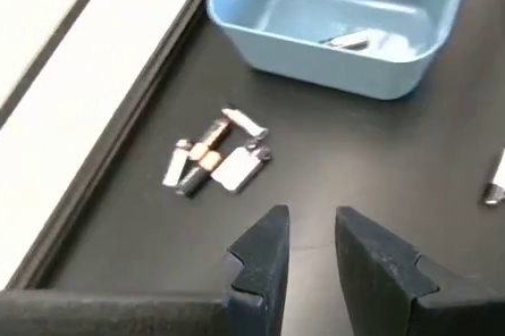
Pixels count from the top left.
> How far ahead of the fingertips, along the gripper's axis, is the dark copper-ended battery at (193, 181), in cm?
approx. 21.8 cm
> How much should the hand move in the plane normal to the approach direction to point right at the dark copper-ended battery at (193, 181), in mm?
left: 90 mm / down: 78 mm
